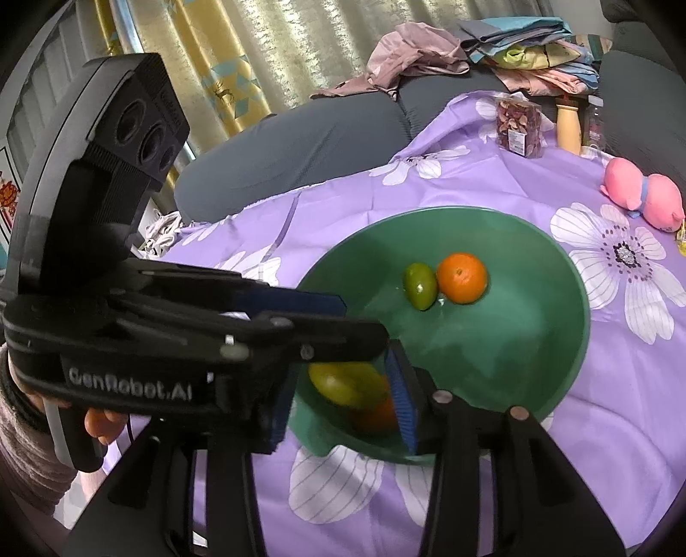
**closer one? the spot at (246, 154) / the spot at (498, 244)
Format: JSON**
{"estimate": "spot at (498, 244)"}

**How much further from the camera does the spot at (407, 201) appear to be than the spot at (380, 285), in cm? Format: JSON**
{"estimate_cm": 12.3}

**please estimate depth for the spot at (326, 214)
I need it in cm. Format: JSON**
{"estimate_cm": 44.9}

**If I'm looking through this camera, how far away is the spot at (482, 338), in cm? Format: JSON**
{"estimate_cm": 19.2}

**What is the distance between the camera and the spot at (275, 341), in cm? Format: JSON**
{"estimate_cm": 7.2}

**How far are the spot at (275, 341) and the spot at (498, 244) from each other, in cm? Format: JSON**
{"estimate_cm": 20.1}

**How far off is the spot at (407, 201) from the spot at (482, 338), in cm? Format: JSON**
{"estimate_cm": 25.2}

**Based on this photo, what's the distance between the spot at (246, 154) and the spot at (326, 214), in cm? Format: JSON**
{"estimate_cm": 39.4}

